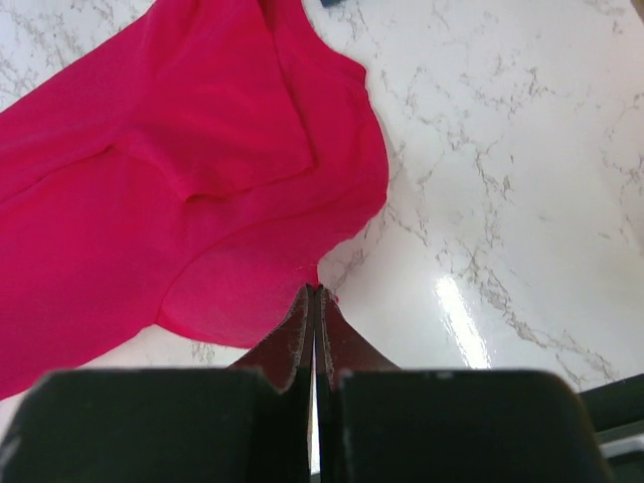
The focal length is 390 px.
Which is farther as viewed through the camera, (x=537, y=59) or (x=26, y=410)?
(x=537, y=59)

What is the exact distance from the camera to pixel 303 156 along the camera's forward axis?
1.160 feet

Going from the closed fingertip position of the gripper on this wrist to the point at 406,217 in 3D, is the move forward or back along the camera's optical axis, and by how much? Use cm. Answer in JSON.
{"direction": "forward", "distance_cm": 19.2}

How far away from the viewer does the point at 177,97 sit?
15.47 inches

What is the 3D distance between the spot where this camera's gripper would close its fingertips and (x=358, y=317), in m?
0.202

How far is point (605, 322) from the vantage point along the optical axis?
11.86 inches

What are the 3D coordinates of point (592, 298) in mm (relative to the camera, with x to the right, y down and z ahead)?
(213, 44, 305)

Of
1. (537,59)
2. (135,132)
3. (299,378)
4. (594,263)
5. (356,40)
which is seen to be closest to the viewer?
(299,378)

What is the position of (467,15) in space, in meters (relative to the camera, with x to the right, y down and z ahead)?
(0.130, -0.201, 0.344)

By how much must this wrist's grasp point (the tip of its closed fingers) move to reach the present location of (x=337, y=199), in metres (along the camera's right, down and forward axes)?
(0.017, -0.059, 0.200)

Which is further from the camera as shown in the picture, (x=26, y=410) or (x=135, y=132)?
(x=135, y=132)

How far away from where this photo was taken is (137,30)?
0.414m

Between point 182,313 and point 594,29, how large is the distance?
0.434 metres

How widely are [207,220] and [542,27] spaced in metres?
0.338

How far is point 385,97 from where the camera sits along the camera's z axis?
35.4 centimetres

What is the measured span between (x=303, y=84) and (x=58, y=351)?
1.186 feet

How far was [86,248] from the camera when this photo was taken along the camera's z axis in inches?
15.83

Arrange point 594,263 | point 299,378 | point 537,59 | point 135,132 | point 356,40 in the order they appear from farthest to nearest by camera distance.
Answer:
point 135,132
point 356,40
point 537,59
point 594,263
point 299,378

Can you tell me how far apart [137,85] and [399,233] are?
1.013 feet

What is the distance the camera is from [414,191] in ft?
1.121

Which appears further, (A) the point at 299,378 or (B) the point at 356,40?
(B) the point at 356,40

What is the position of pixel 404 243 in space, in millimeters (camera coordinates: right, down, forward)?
(72, 0, 340)

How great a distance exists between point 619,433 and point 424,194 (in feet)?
0.764

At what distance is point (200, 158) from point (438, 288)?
0.247 m

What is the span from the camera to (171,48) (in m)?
0.399

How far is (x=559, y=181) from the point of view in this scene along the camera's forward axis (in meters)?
0.317

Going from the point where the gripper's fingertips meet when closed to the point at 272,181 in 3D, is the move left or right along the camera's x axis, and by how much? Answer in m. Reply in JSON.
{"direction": "left", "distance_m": 0.041}
